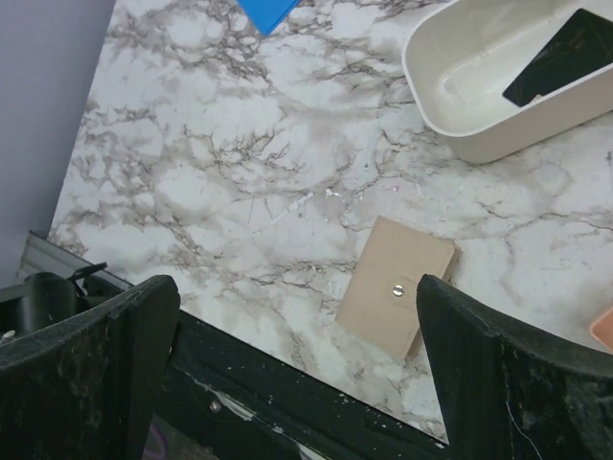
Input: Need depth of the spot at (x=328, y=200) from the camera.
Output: 41.7 cm
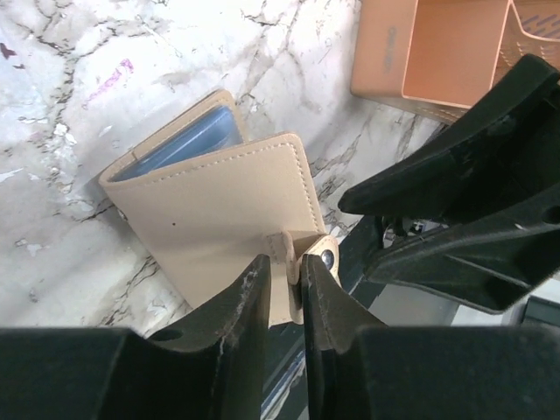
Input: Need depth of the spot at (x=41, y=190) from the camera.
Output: 14.0 cm
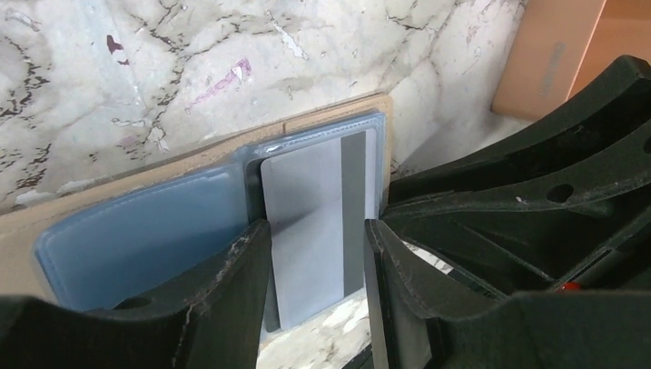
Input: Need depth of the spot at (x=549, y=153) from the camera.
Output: 16.7 cm
